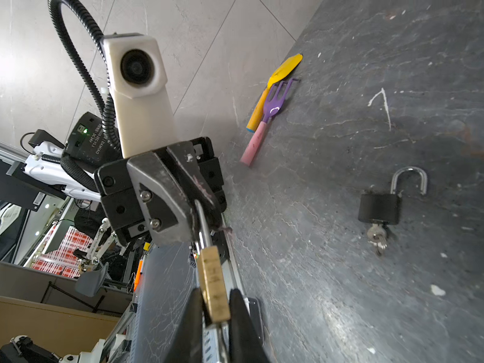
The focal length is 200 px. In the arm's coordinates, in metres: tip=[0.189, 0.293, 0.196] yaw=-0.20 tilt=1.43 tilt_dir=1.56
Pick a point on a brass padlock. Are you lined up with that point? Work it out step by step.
Brass padlock: pixel (213, 284)
Where the gripper would land if lowered straight down: (390, 357)
Gap right in the image ≈ 0.017 m (measured in the arm's xy plane; from this camera angle, the point appears left of the landing spot)
Gap up in the image ≈ -0.004 m
Image right, in the arm's axes = (cos(yaw), sin(yaw)) = (cos(-0.20), sin(-0.20)) = (0.980, -0.199)
Image up, in the arm's axes = (-sin(yaw), cos(yaw)) = (0.199, 0.980)
Move = gap right × image right + gap up × image up = 0.017 × (0.980, -0.199) + (-0.004) × (0.199, 0.980) = (0.016, -0.007) m
Target = tip + move = (0.189, 0.293) + (0.016, -0.007) = (0.205, 0.286) m
Length of the move = √(0.016² + (-0.007)²) = 0.017 m
Lined up (within 0.02 m)? 0.017 < 0.02, so yes
